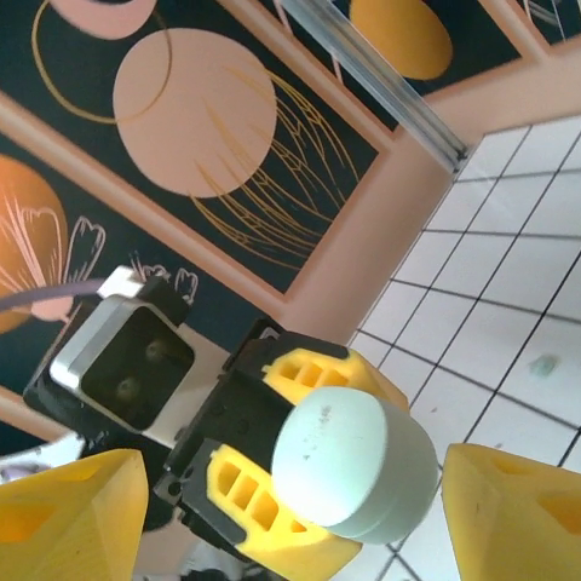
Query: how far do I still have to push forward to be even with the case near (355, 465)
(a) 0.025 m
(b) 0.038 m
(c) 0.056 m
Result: a
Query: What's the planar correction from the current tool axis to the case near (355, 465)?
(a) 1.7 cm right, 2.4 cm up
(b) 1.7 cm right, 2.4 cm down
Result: b
